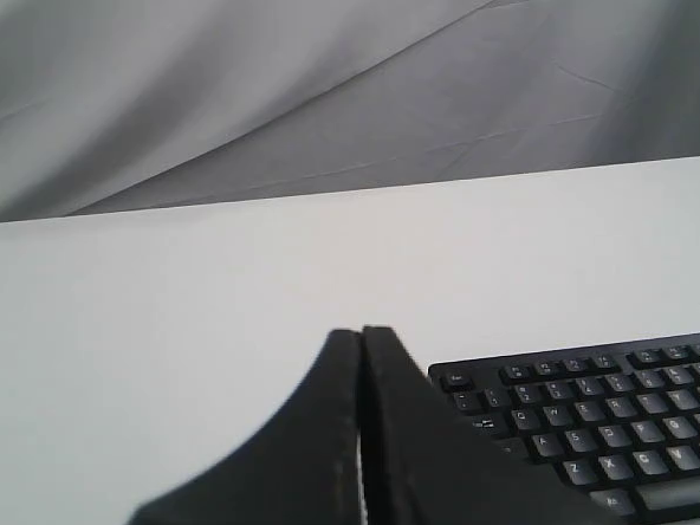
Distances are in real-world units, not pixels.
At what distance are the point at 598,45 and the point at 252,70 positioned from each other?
0.563 m

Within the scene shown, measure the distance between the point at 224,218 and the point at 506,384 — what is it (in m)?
0.350

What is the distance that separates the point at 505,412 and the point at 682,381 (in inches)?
4.45

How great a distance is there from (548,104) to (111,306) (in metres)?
0.804

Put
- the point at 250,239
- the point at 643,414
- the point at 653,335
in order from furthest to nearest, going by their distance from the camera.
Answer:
1. the point at 250,239
2. the point at 653,335
3. the point at 643,414

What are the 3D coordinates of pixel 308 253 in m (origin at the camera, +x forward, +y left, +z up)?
(0.538, 0.039, 0.008)

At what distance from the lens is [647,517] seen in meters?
0.297

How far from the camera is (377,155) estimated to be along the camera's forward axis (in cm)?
98.8

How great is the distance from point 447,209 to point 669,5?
63.1 cm

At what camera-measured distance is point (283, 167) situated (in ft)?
3.168

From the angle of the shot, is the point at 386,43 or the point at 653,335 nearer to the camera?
the point at 653,335

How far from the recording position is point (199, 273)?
51.9 cm

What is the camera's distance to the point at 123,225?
595mm

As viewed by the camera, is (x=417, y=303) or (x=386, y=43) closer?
(x=417, y=303)

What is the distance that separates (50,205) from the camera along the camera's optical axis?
886mm

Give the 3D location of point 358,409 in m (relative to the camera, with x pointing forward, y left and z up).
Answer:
(0.099, -0.002, -0.025)

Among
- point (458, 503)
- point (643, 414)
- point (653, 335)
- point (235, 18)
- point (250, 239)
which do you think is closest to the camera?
point (458, 503)

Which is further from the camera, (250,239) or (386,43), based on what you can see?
(386,43)

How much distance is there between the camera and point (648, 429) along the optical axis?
33.4 cm

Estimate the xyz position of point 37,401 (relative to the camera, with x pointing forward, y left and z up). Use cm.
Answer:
(40.1, 20.9, -9.3)

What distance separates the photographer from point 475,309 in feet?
1.511

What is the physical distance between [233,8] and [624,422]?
71.1cm

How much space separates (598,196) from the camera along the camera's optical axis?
0.595m
